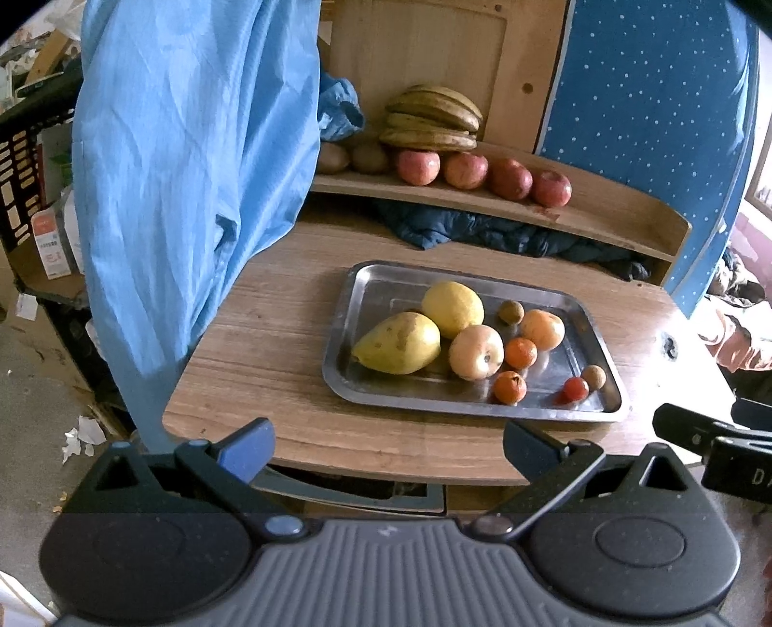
Prompt: Across the image, toward the lemon located at (453,310), which way does the blue coat located at (193,169) need to go? Left or right?
Options: left | right
Response: right

Prompt: Toward the blue coat located at (193,169) in the image: is the steel tray located at (367,284) moved up or down?
Options: up | down
Response: up

Prompt: If the steel tray located at (367,284) stays put, which way does the blue coat located at (193,169) go to reach it, right or left?
Options: left | right
Response: right

